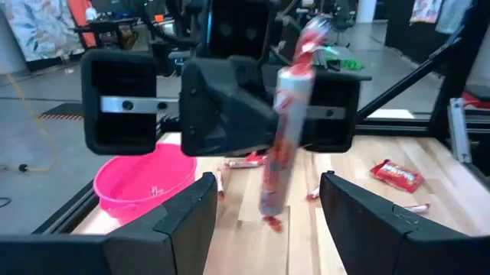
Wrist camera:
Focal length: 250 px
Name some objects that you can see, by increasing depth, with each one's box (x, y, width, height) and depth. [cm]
1. pink plastic bucket: [93, 143, 103, 82]; 41.1 cm
2. red candy packet: [370, 159, 54, 34]; 48.6 cm
3. floral cloth: [0, 0, 84, 62]; 485.2 cm

